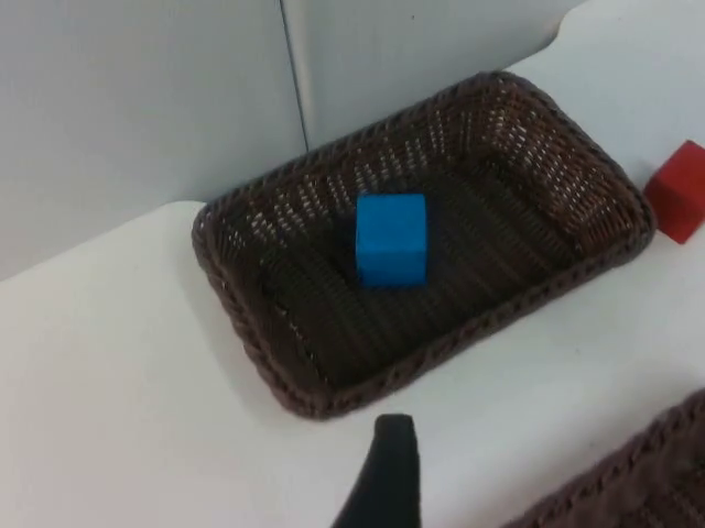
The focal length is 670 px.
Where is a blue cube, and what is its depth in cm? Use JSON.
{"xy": [390, 242], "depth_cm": 46.6}
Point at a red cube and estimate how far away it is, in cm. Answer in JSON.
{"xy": [674, 191], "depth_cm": 50.5}
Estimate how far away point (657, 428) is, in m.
0.405
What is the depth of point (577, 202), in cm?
51.4
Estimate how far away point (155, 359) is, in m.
0.510
